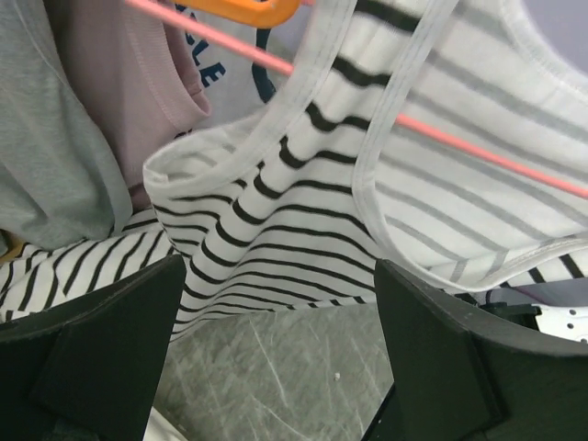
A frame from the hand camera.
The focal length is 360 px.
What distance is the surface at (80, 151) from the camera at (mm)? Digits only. 263
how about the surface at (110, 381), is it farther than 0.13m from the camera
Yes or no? No.
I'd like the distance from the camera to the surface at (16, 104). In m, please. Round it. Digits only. 0.21
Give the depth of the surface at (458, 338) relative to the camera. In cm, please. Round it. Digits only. 7
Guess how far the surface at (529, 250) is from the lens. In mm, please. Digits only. 203
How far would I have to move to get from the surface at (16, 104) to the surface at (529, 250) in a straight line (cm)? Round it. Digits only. 31
